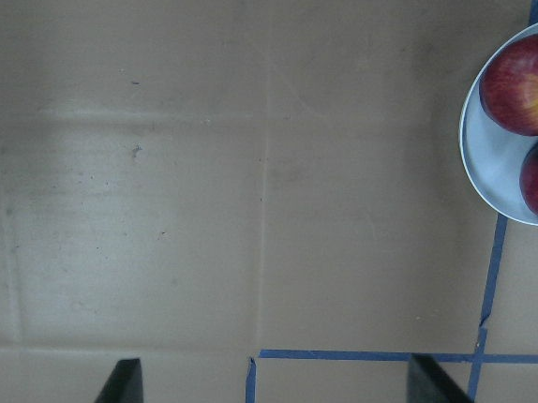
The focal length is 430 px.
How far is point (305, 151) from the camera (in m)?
0.406
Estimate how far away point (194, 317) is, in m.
0.444
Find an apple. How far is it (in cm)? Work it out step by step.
Pixel: (510, 79)
Opposite edges: (508, 45), (508, 129)
Apparent span = 129 - 45 = 84 px
Real span ≈ 6.6 cm
Depth = focal length * real span / apparent span = 430 * 6.6 / 84 = 33.8 cm
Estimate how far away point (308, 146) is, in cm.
40.5
